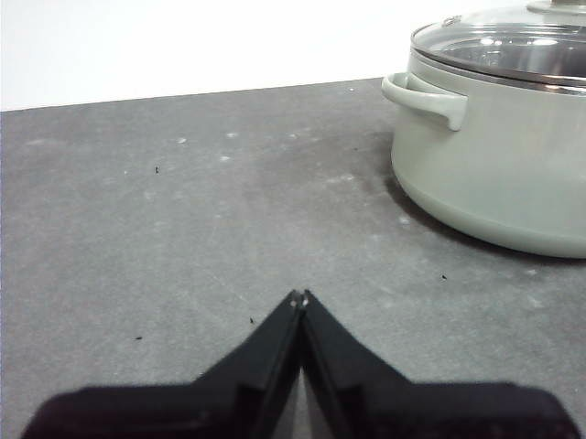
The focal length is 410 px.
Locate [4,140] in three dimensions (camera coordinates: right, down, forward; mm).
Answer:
(-389, -105, 549)

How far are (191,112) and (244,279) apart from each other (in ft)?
1.292

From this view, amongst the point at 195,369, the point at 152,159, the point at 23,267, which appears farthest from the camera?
the point at 152,159

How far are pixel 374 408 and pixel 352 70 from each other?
77.9 centimetres

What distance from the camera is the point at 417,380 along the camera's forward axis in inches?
9.48

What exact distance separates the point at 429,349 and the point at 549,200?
0.425 feet

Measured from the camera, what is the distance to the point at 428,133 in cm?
31.8

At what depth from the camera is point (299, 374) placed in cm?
13.6

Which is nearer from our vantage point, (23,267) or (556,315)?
(556,315)

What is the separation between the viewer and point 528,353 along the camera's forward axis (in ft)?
0.834

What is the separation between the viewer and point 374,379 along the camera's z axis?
8.0cm

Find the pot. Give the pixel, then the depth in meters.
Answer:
(499,155), 0.283 meters

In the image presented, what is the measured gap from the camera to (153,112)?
2.082ft

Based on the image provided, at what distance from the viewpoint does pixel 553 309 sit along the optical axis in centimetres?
28.3

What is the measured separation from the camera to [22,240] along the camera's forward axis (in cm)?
35.9

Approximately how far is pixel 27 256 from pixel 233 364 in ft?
1.079

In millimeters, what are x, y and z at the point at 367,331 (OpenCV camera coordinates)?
(44, 73, 271)
